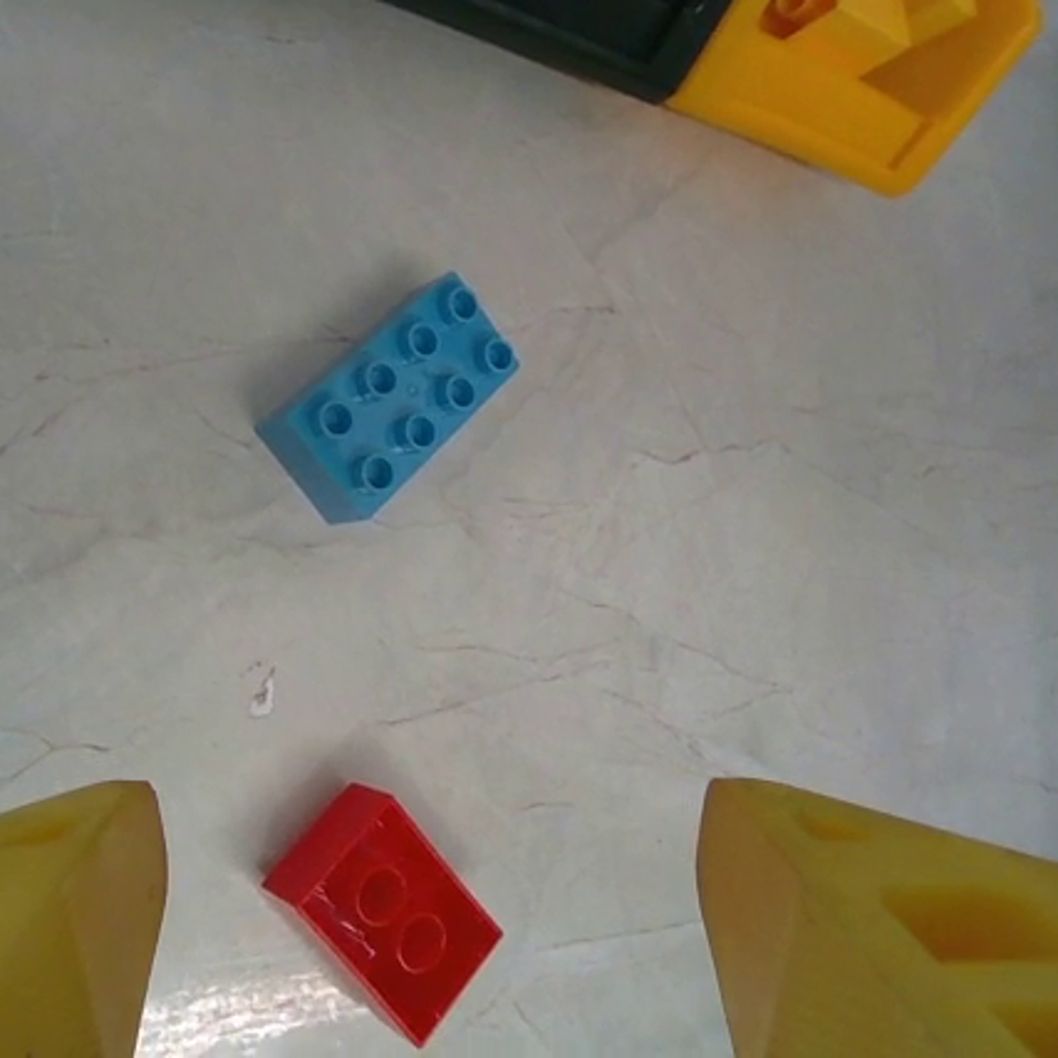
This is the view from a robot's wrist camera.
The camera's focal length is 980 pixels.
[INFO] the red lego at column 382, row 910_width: 3.2 cm
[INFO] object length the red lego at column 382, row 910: 5.2 cm
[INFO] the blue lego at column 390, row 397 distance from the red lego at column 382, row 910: 11.8 cm
